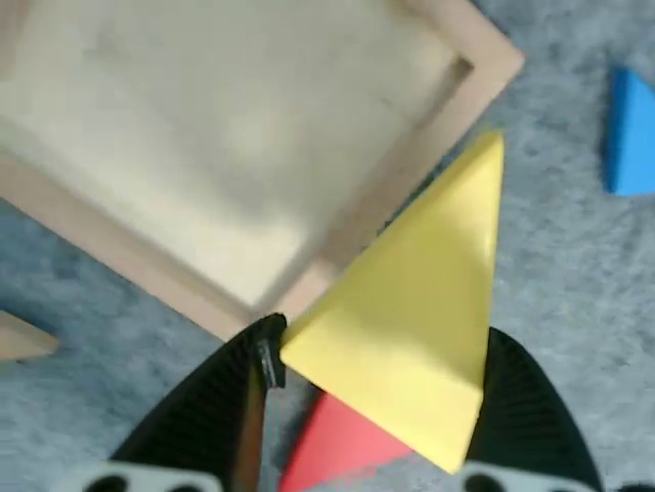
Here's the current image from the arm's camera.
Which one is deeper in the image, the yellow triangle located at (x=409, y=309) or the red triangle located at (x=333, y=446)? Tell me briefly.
The red triangle.
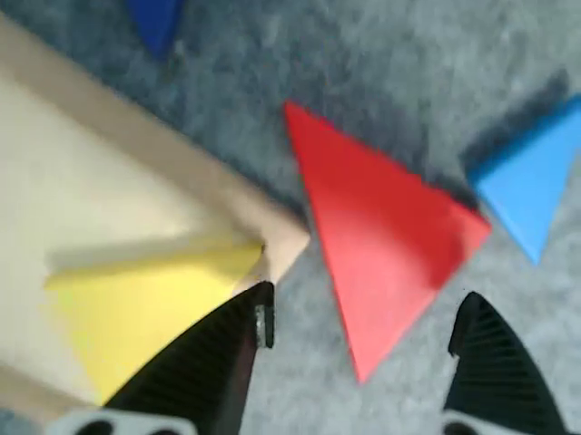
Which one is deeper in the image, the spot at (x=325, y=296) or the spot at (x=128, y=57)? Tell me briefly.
The spot at (x=325, y=296).
